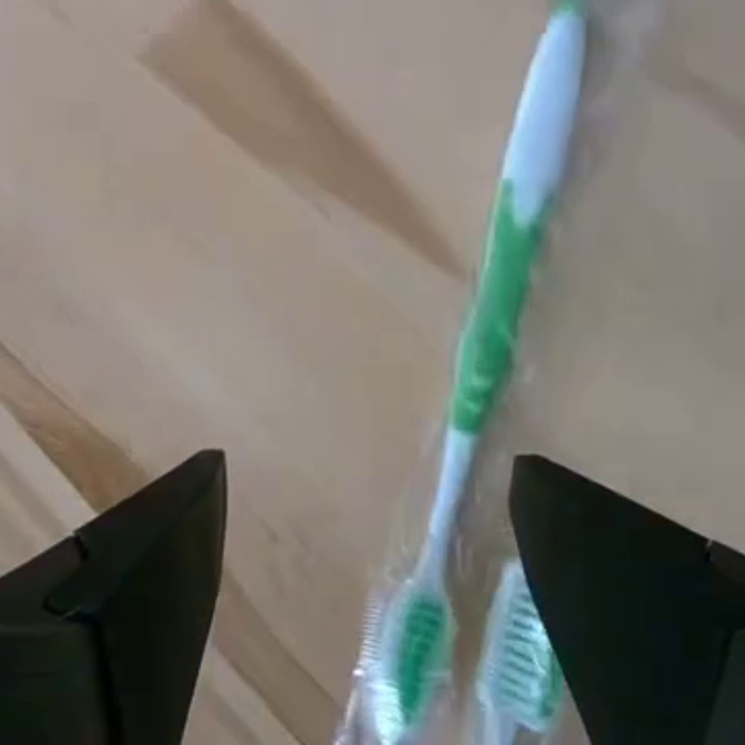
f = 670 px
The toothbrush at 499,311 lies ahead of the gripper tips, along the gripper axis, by 6.4 centimetres.
